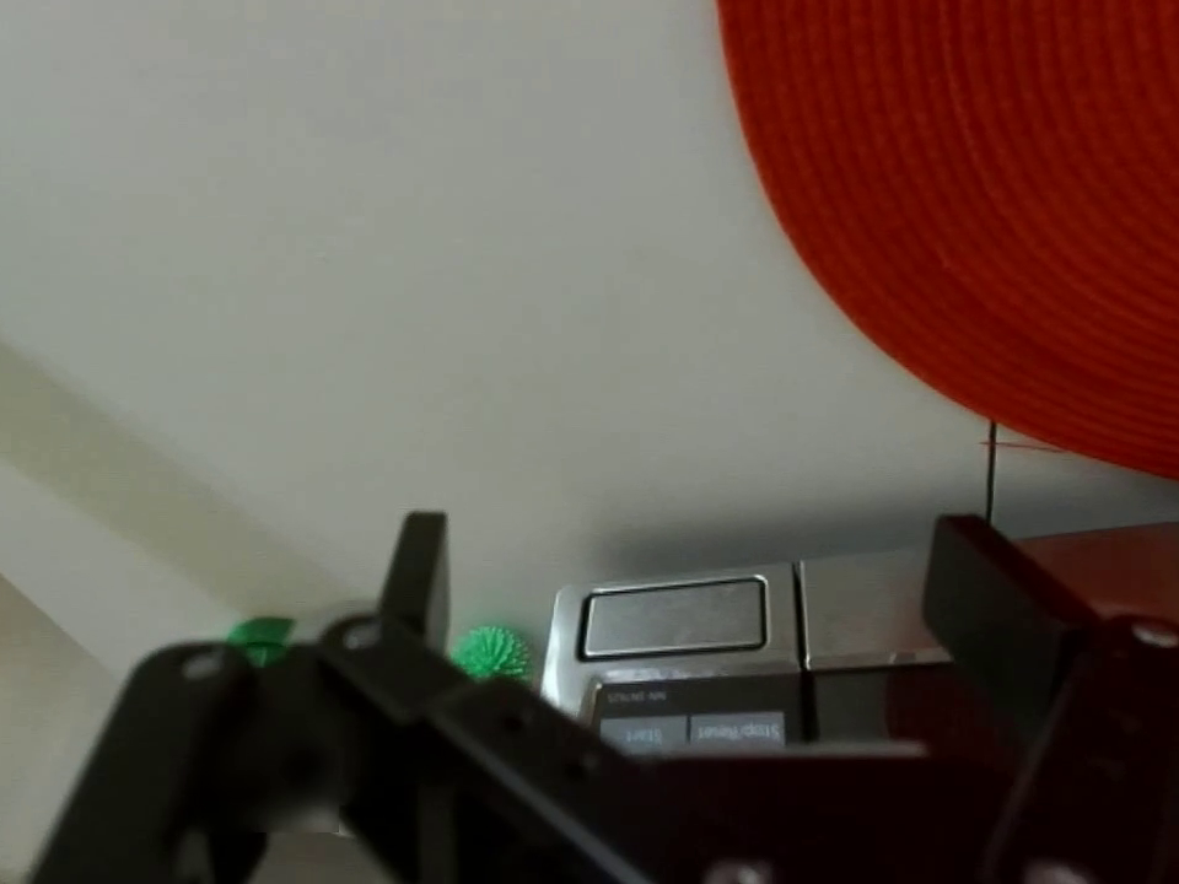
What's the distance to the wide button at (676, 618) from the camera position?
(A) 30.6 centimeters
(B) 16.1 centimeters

(A)

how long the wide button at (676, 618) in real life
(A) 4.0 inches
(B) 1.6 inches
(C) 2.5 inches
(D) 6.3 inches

(C)

